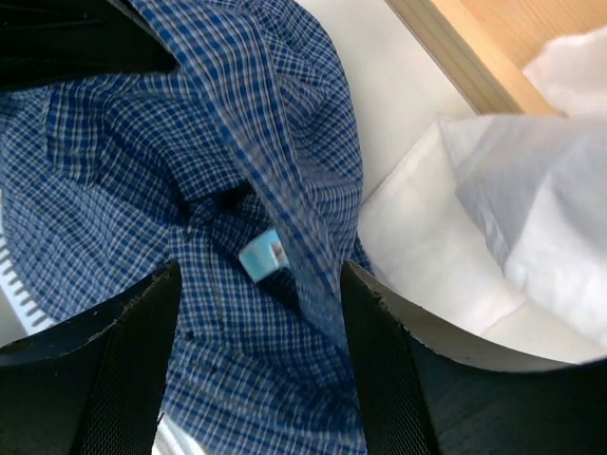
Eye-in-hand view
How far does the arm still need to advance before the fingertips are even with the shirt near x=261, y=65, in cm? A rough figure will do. around 7 centimeters
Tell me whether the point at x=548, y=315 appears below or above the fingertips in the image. below
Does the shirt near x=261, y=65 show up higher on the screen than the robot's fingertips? yes
